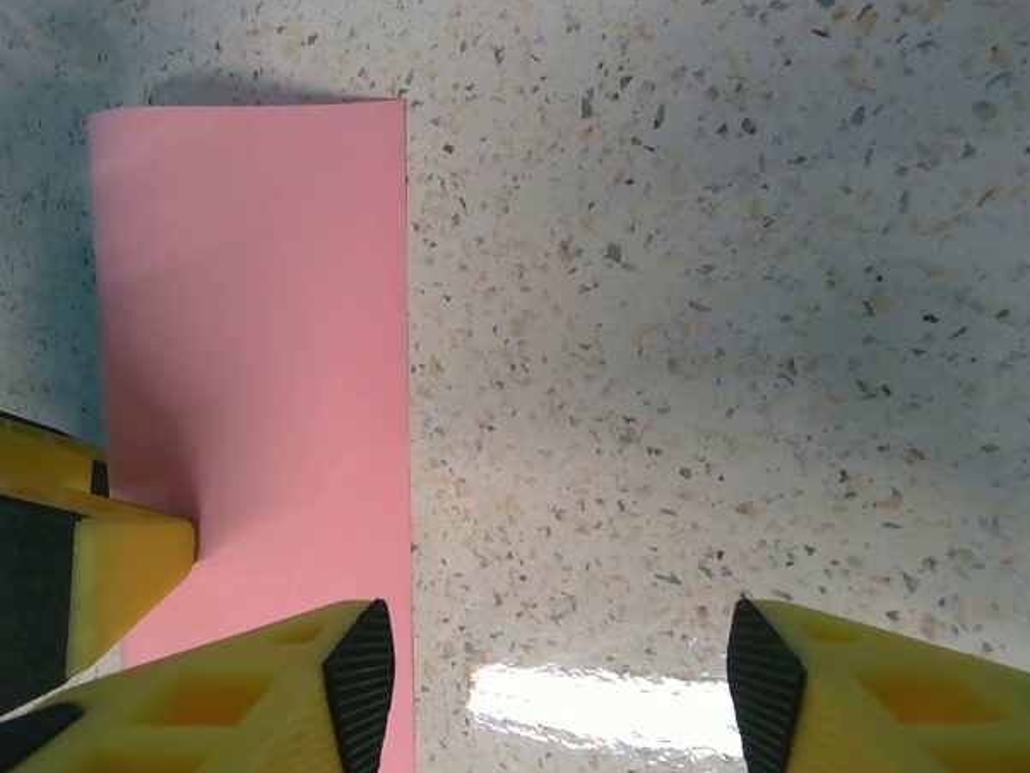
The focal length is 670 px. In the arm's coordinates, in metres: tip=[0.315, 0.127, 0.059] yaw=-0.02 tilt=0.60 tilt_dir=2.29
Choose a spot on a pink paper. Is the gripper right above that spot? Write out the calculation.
Pink paper: pixel (252, 223)
Going straight down, the gripper lands at: (662, 544)
Gap right in the picture ~ -0.115 m
Gap up in the picture ~ 0.078 m
Picture right, in the arm's axes = (cos(yaw), sin(yaw)) = (cos(-0.02), sin(-0.02)) = (1.000, -0.020)
Picture up, in the arm's axes = (-sin(yaw), cos(yaw)) = (0.020, 1.000)
Move = gap right * picture right + gap up * picture up = -0.115 * (1.000, -0.020) + 0.078 * (0.020, 1.000) = (-0.113, 0.080) m
Target = tip + move = (0.315, 0.127) + (-0.113, 0.080) = (0.202, 0.207) m
Distance to move = sqrt((-0.113)**2 + 0.080**2) = 0.138 m
Lined up (within 0.02 m)? 0.138 >= 0.02, so no
